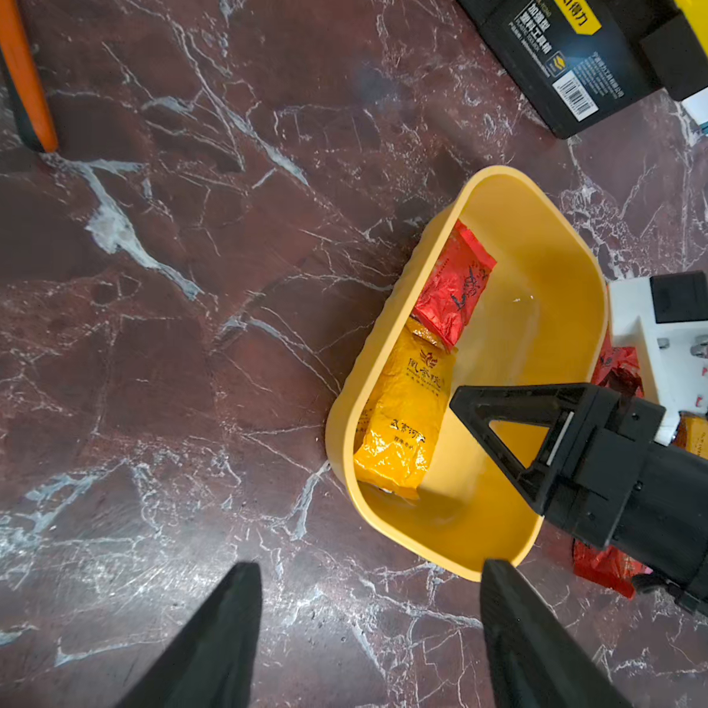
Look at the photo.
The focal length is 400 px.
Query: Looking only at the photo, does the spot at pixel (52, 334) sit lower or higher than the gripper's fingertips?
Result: higher
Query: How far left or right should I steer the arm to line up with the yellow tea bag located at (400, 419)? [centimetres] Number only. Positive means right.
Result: 2.0
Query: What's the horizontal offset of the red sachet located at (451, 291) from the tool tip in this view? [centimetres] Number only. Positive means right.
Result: 5.9
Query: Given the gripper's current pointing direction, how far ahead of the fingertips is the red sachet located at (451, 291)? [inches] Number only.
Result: 8.3
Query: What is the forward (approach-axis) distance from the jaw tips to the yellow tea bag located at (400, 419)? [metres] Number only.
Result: 0.145
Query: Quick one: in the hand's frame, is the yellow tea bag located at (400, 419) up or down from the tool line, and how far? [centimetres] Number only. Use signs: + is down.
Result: 6.1
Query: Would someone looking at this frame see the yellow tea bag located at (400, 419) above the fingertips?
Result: yes
